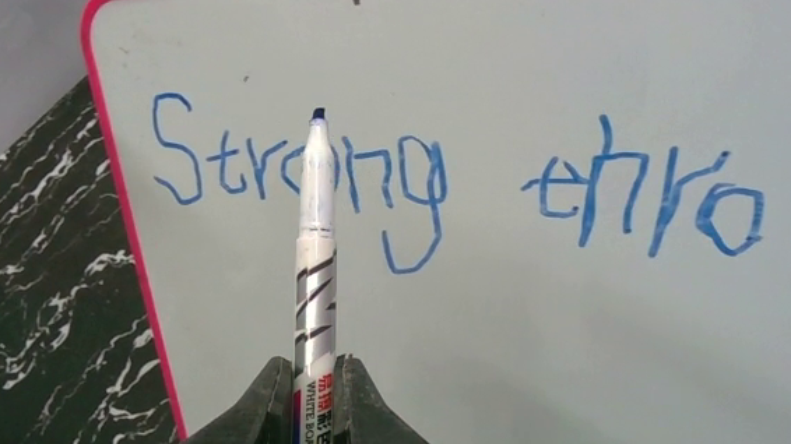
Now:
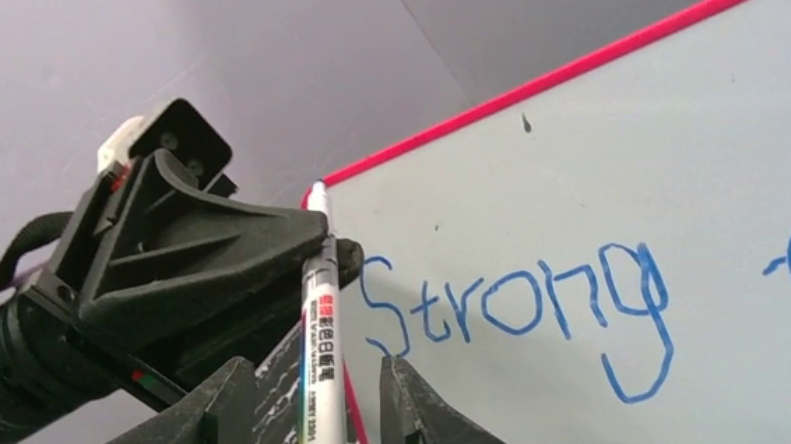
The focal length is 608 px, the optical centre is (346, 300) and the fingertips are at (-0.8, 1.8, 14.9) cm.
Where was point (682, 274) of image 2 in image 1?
[462, 176]
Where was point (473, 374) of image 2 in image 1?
[263, 230]
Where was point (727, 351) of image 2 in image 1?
[480, 244]
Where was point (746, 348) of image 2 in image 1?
[494, 244]
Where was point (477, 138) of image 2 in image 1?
out of view
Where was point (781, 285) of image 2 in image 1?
[531, 201]
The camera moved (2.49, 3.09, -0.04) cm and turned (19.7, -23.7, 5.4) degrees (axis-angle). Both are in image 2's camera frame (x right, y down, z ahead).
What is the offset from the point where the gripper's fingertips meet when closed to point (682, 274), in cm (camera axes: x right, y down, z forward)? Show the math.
In image 1: (462, 176)
Lens distortion: small
With the camera's turn undone = (462, 176) rotated by (-19.7, 23.7, -5.4) degrees = (757, 361)
Disparity in y = 361 − 274 = 87 px
Pixels from centre = 361 − 300 = 61 px
Depth = (focal length × move down − pixels from centre × move ahead) ÷ disparity = (608 × 3.09 − 61 × (-0.04)) ÷ 87 = (1878.72 − (-2.44)) ÷ 87 = 1881.16 ÷ 87 = 21.6 cm
Right of the camera ≈ 12.1 cm
Down from the camera ≈ -0.9 cm
Offset = (right, down, depth) − fingertips = (12.1, -0.9, 21.6) − (-0.8, 1.8, 14.9) = (12.9, -2.7, 6.7) cm
Between the fingers? no
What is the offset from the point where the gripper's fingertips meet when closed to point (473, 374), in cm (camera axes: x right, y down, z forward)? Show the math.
In image 1: (263, 230)
Lens distortion: small
With the camera's turn undone = (263, 230) rotated by (-19.7, 23.7, -5.4) degrees = (527, 442)
Disparity in y = 442 − 374 = 68 px
Pixels from centre = 442 − 300 = 142 px
Depth = (focal length × move down − pixels from centre × move ahead) ÷ disparity = (608 × 3.09 − 142 × (-0.04)) ÷ 68 = (1878.72 − (-5.68)) ÷ 68 = 1884.4 ÷ 68 = 27.7 cm
Right of the camera = (x − centre x) × depth ÷ focal length = (473 − 346) × 27.7 ÷ 608 = 5.8 cm
Down from the camera = (y − centre y) × depth ÷ focal length = (374 − 300) × 27.7 ÷ 608 = 3.4 cm
Offset = (right, down, depth) − fingertips = (5.8, 3.4, 27.7) − (-0.8, 1.8, 14.9) = (6.6, 1.6, 12.8) cm
Between the fingers? no
